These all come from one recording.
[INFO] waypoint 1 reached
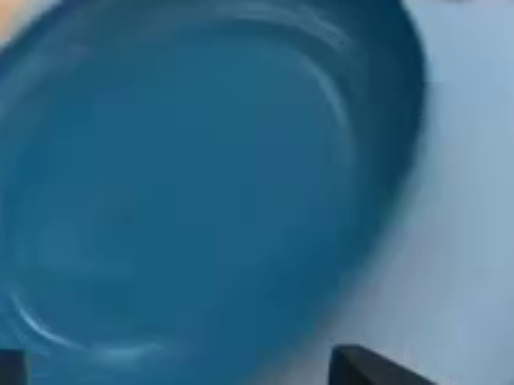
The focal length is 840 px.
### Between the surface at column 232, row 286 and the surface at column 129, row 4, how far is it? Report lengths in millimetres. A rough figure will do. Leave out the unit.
160

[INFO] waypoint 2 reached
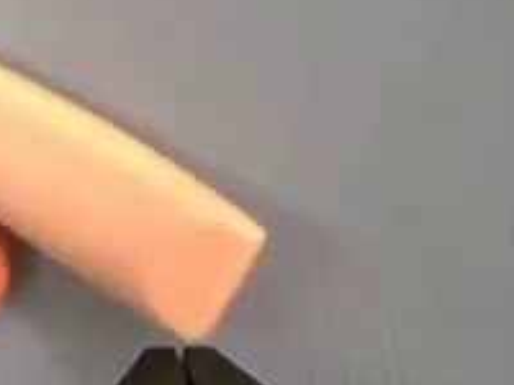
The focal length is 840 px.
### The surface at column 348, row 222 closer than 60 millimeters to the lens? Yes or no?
No.

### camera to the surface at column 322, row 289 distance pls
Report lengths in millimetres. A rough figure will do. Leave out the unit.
117

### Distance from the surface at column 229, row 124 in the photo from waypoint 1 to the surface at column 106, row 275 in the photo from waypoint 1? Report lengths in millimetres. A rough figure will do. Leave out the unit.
90

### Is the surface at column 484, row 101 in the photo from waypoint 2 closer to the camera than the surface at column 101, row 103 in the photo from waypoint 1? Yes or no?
Yes.

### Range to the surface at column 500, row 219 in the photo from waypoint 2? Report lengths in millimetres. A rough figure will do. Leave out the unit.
114

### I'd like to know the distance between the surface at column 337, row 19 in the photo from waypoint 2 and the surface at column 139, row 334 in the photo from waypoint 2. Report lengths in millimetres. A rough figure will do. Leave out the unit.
52

